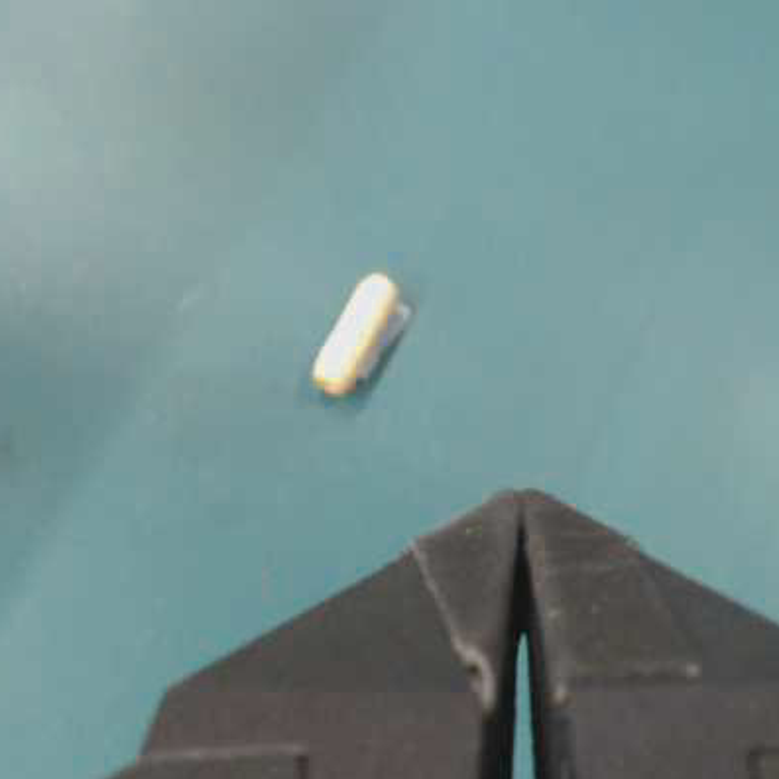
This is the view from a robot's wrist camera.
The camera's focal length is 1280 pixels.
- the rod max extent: 24 mm
